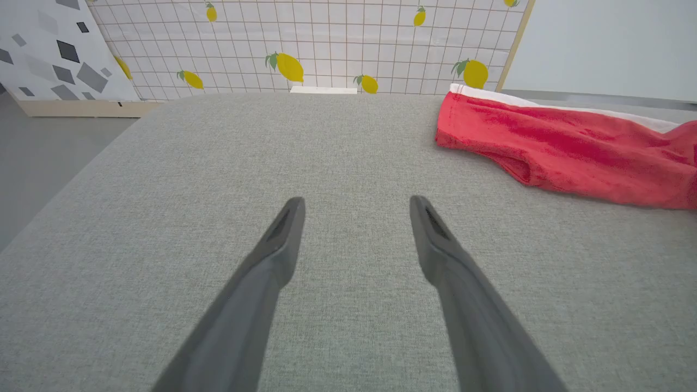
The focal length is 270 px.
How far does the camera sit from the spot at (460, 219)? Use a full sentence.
From the lens, the spot at (460, 219) is about 21.3 centimetres away.
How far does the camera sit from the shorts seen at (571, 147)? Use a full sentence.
From the lens, the shorts seen at (571, 147) is about 25.2 centimetres away.
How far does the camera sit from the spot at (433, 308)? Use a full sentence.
From the lens, the spot at (433, 308) is about 16.7 centimetres away.
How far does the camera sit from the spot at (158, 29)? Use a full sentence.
From the lens, the spot at (158, 29) is about 78.1 centimetres away.
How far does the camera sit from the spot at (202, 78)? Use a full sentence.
From the lens, the spot at (202, 78) is about 89.0 centimetres away.
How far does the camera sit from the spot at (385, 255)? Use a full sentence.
From the lens, the spot at (385, 255) is about 19.2 centimetres away.
